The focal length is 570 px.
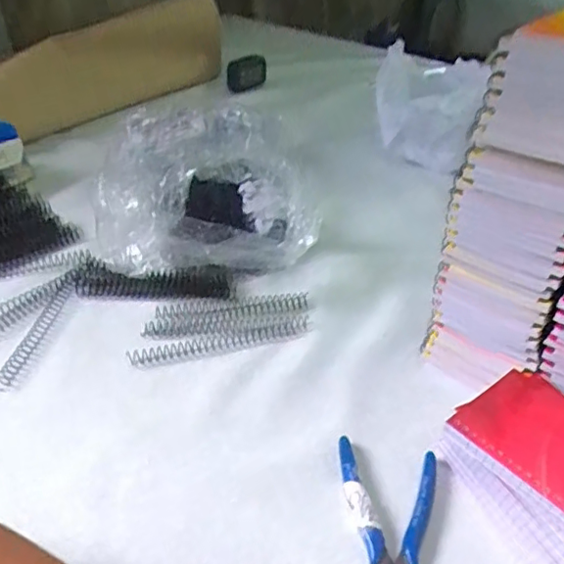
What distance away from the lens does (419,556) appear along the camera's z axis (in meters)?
0.36

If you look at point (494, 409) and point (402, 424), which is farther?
point (402, 424)

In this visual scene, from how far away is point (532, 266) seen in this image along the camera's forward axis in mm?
393

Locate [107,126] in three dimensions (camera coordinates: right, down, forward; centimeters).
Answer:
(-25.8, -22.9, 83.3)

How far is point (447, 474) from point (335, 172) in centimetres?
48.1

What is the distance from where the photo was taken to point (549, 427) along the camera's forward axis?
368mm

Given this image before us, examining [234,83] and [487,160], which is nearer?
[487,160]

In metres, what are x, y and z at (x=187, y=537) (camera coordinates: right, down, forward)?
(-0.063, 0.171, 0.378)

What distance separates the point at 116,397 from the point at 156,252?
141 millimetres

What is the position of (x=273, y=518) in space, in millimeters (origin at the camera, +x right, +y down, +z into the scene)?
(-6, 163, 389)

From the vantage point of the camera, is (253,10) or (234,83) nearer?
(234,83)

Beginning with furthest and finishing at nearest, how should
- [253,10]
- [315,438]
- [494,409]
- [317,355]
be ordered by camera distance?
[253,10], [317,355], [315,438], [494,409]

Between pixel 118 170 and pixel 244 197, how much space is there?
153 mm

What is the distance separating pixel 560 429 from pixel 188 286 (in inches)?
13.52

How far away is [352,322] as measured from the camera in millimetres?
542

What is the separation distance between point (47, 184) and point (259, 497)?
586 millimetres

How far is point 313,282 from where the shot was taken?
59.1cm

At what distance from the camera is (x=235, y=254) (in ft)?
1.76

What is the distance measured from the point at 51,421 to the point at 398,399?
0.934ft

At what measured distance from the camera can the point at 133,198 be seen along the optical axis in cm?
56.4

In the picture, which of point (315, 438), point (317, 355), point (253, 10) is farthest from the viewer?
point (253, 10)

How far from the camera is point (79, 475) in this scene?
1.348ft

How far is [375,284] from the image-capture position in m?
0.60
